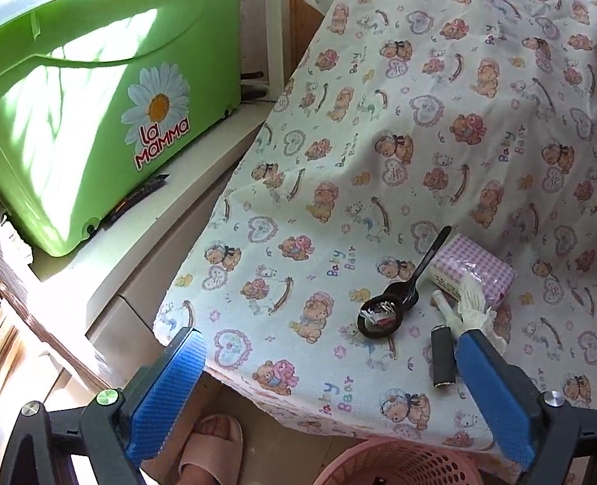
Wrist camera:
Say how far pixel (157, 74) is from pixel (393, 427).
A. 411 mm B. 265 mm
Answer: A
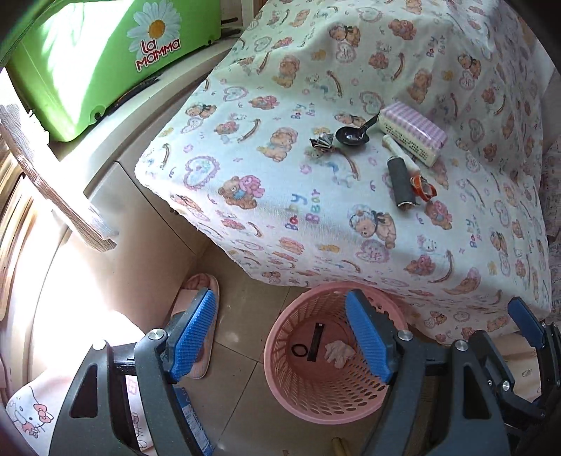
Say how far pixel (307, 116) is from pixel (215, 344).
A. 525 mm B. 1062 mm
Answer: A
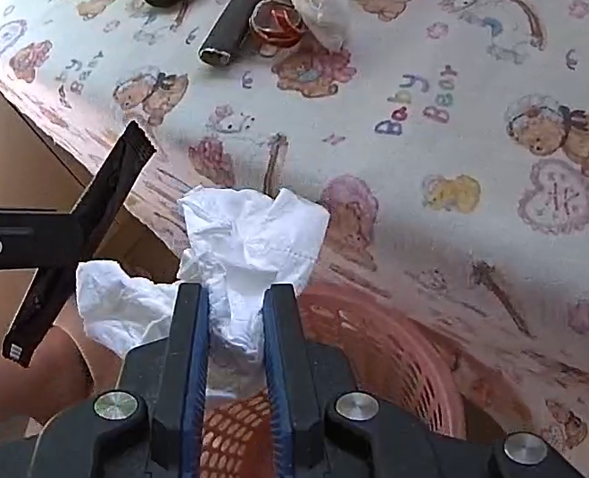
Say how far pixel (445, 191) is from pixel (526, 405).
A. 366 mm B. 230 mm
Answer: B
